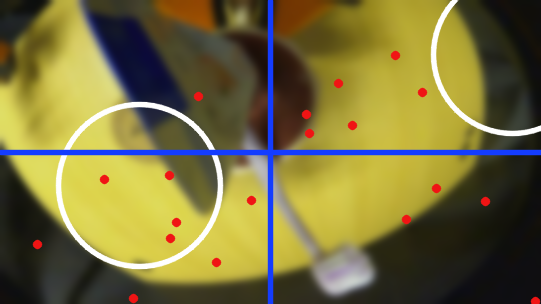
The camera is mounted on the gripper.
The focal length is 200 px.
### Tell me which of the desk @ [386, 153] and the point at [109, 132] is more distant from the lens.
The desk @ [386, 153].

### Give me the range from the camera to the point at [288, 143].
11.0 cm.

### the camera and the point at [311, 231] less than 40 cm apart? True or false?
True.

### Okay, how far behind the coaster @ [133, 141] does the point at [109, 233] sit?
7.1 cm.

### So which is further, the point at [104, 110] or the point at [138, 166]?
The point at [138, 166].

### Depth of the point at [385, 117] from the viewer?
22.3 cm.

